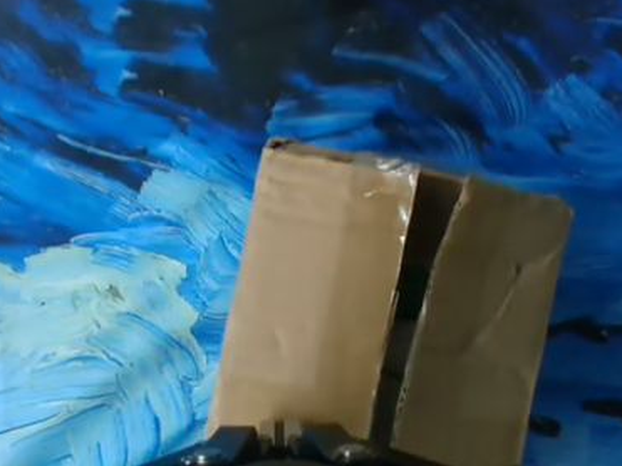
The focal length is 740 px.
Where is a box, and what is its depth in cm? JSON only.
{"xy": [401, 260], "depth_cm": 26.0}
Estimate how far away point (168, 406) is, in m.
0.405
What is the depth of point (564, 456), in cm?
40.9
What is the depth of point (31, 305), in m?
0.401
